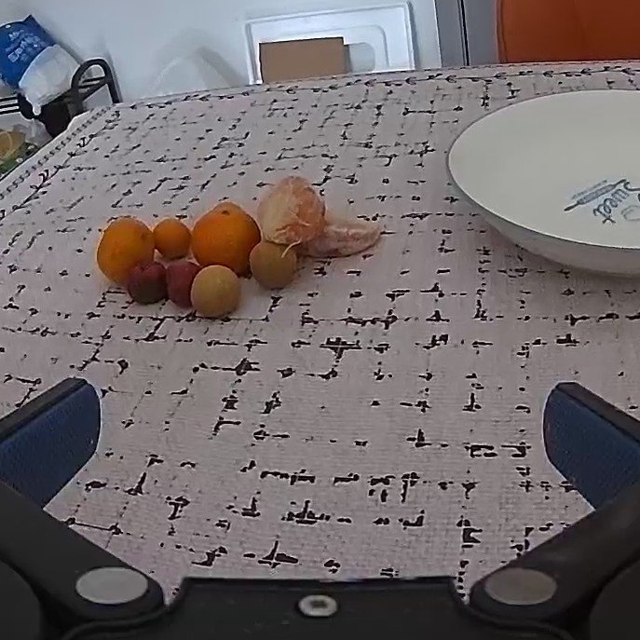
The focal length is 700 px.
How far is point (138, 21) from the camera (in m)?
2.016
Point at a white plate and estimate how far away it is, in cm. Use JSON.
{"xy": [601, 182], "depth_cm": 41.5}
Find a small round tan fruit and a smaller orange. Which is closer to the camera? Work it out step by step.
Small round tan fruit: pixel (217, 287), depth ≈ 36.2 cm
Smaller orange: pixel (124, 245), depth ≈ 40.1 cm
Depths: 36.2 < 40.1
Closer: small round tan fruit
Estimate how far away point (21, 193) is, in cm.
57.2
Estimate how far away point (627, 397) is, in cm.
26.5
